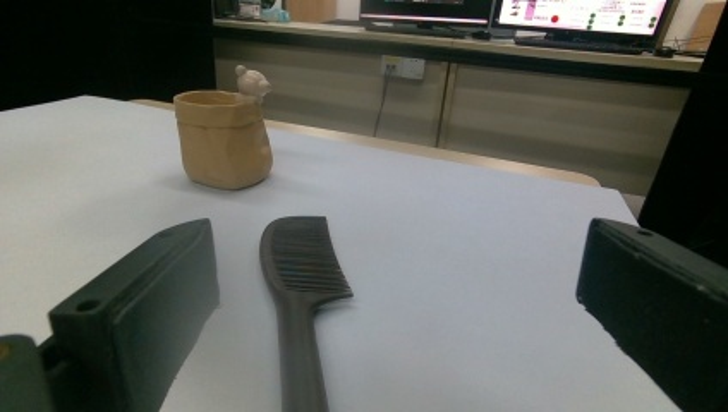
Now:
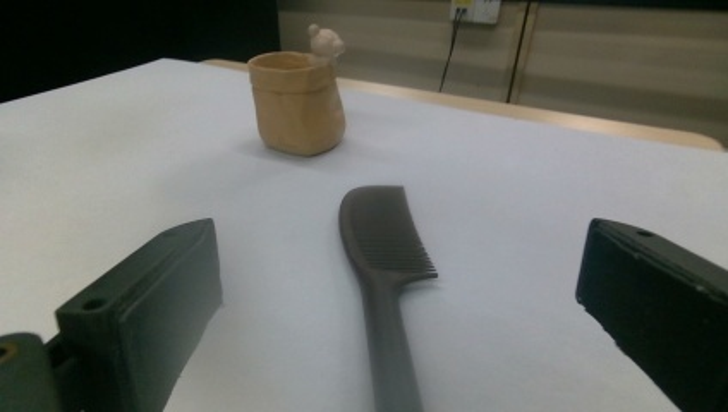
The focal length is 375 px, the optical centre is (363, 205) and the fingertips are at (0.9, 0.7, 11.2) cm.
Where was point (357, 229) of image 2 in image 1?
[277, 254]
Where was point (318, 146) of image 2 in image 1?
[244, 180]
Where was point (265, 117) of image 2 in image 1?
[190, 151]
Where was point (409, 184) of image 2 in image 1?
[332, 215]
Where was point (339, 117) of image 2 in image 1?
[265, 153]
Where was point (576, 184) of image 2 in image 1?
[487, 214]
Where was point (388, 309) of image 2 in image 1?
[303, 327]
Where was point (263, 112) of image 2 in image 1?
[188, 146]
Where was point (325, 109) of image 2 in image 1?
[251, 144]
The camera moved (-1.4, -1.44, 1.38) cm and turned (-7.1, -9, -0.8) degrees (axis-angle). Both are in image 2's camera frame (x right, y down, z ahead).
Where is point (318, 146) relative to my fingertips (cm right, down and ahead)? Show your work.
Same point in image 1: (244, 180)
Lens distortion: small
With the camera's turn undone = (244, 180) rotated by (7.1, 9, 0.8) degrees = (306, 133)
Parallax in y = 133 − 146 = -13 px
Pixels from centre = 133 − 205 = -72 px
Depth = (focal length × move down − pixels from centre × move ahead) / parallax = (375 × (-1.44) − (-72) × 1.38) / (-13) = (-540 − (-99.36)) / (-13) = -440.64 / (-13) = 33.9 cm
Right of the camera = (x − centre x) × depth / focal length = (318 − 363) × 33.9 / 375 = -4.1 cm
Down from the camera = (y − centre y) × depth / focal length = (146 − 205) × 33.9 / 375 = -5.3 cm
From the fingertips = (right, down, depth) − fingertips = (-4.1, -5.3, 33.9) − (0.9, 0.7, 11.2) = (-5.0, -6.0, 22.7) cm
Between the fingers? no
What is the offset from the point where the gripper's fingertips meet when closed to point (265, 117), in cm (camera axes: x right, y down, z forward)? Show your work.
Same point in image 1: (190, 151)
Lens distortion: small
With the camera's turn undone = (190, 151) rotated by (7.1, 9, 0.8) degrees = (255, 105)
Parallax in y = 105 − 117 = -12 px
Pixels from centre = 105 − 205 = -100 px
Depth = (focal length × move down − pixels from centre × move ahead) / parallax = (375 × (-1.44) − (-100) × 1.38) / (-12) = (-540 − (-138)) / (-12) = -402 / (-12) = 33.5 cm
Right of the camera = (x − centre x) × depth / focal length = (265 − 363) × 33.5 / 375 = -8.8 cm
Down from the camera = (y − centre y) × depth / focal length = (117 − 205) × 33.5 / 375 = -7.9 cm
From the fingertips = (right, down, depth) − fingertips = (-8.8, -7.9, 33.5) − (0.9, 0.7, 11.2) = (-9.7, -8.6, 22.3) cm
Between the fingers? no
